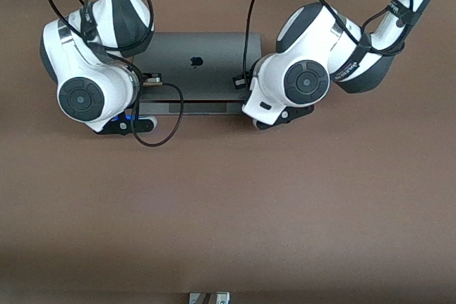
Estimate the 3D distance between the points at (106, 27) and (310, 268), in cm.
66.4
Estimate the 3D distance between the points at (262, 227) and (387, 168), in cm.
31.9
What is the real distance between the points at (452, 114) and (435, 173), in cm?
15.4
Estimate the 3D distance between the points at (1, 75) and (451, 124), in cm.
108.5
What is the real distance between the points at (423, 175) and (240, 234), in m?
0.44
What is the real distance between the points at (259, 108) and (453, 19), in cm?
66.2
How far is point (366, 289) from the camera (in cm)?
96.9
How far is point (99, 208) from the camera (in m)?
1.03
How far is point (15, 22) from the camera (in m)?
1.17
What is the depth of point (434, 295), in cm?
96.6
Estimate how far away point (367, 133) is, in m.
1.08
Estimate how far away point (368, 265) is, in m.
0.98
